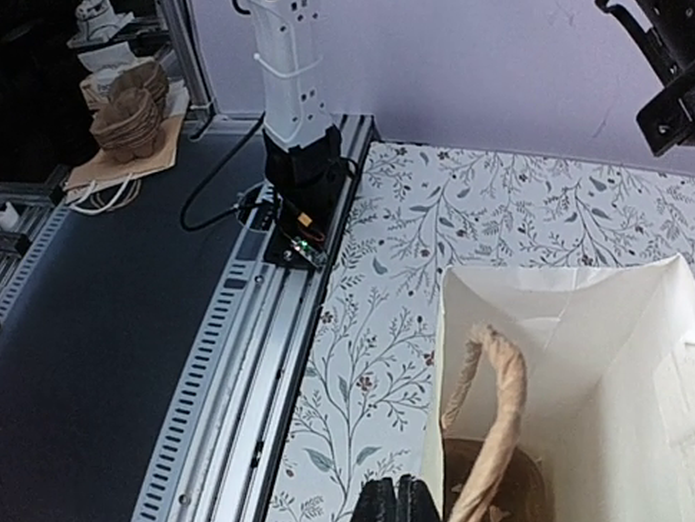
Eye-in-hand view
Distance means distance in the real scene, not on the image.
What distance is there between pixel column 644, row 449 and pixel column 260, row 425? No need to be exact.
375 millimeters

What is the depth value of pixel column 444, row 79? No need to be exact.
694 millimeters

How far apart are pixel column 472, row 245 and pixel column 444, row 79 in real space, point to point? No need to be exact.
275 millimeters

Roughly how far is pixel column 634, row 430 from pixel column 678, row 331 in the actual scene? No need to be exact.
62 millimeters

